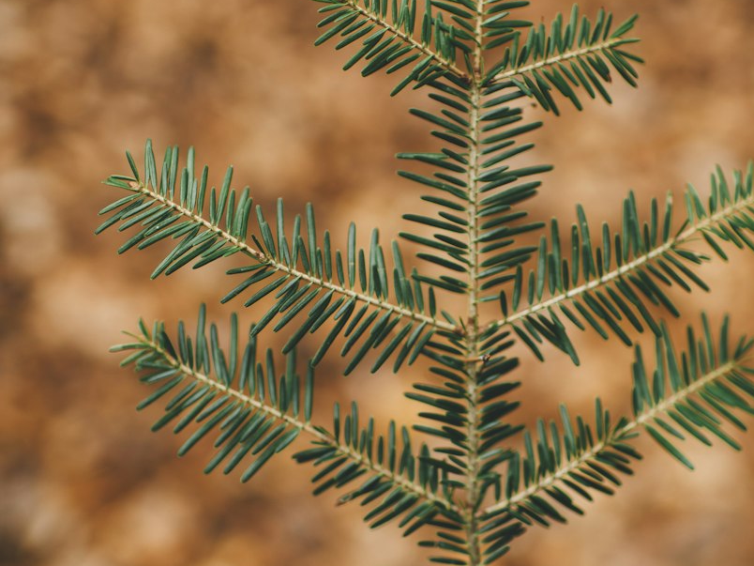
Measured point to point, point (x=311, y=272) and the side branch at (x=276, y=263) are 1.0 cm apart.
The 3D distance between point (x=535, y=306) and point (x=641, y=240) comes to 3.3 cm.
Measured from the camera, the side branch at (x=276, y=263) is 26.9 cm away.
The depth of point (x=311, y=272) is 27.2 cm.
